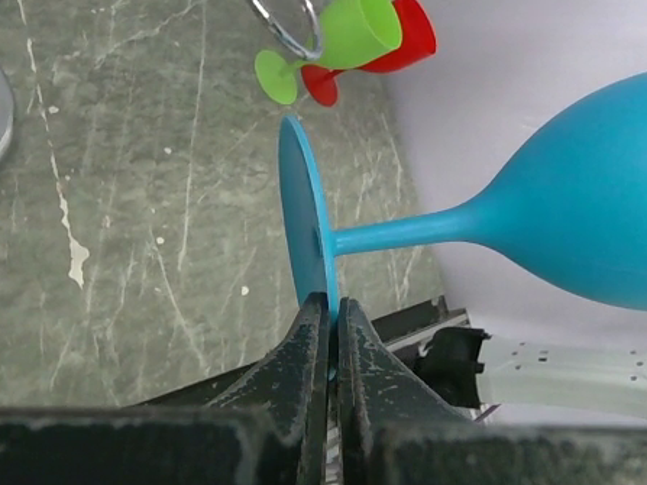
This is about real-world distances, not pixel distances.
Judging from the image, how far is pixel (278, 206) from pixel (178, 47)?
0.204 meters

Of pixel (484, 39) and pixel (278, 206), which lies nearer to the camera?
pixel (278, 206)

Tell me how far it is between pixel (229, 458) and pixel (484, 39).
0.950 meters

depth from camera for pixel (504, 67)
0.869 meters

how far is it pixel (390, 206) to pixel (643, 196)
0.709 meters

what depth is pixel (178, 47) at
0.607 meters

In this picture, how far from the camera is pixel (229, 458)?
0.035 meters

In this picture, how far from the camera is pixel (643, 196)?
0.150 meters

